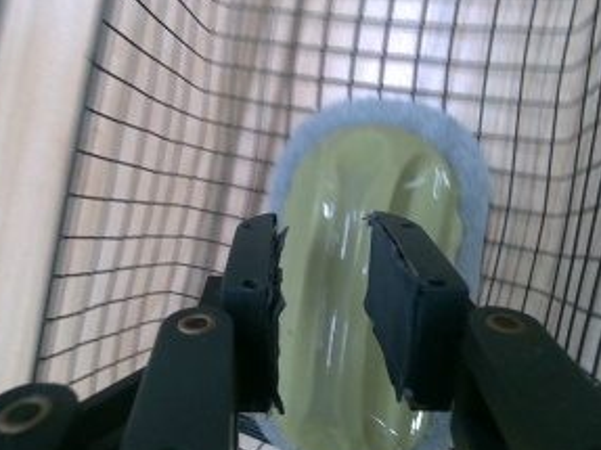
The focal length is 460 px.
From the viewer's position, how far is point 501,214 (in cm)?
17.2

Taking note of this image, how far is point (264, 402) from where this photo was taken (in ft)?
0.260

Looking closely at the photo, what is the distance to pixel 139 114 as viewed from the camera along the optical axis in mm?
217

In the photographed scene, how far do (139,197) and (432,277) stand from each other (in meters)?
0.173

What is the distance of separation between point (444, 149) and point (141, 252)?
146mm

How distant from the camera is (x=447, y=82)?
17.8cm

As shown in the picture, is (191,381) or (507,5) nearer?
(191,381)

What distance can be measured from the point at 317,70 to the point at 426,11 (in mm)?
48

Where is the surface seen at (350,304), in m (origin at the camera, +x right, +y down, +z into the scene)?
(0.016, 0.025, 0.144)

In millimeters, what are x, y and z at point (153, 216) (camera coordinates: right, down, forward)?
(-71, -4, 215)

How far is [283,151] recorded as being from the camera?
176 millimetres

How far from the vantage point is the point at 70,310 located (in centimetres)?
23.2

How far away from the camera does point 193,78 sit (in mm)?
208

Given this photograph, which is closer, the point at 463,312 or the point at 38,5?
the point at 463,312

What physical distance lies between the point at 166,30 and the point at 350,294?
15.6 cm

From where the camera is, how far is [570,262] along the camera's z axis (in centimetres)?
16.7

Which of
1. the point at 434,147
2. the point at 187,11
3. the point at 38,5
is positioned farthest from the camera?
the point at 38,5

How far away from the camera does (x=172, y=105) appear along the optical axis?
0.211m

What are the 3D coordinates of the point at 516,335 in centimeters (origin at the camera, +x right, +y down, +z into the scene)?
(3.3, 1.7, 7.1)

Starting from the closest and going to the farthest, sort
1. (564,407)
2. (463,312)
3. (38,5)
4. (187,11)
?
1. (564,407)
2. (463,312)
3. (187,11)
4. (38,5)

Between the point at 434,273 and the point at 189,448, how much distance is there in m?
0.050
